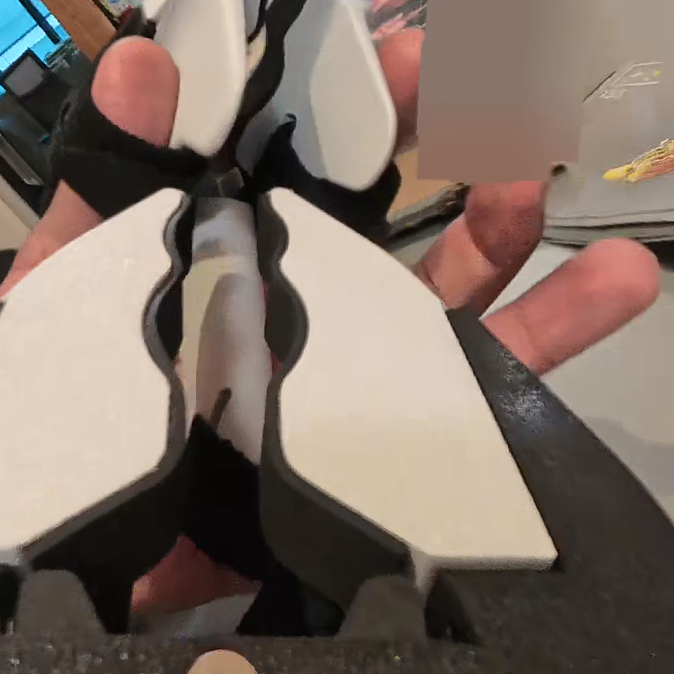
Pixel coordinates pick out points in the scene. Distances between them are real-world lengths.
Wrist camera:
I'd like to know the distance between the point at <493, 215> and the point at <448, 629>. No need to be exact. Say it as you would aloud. Ten centimetres
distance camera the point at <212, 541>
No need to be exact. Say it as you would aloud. Fourteen centimetres
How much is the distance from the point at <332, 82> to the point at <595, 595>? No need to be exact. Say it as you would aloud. Twelve centimetres
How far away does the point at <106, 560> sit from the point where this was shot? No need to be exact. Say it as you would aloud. Seven centimetres
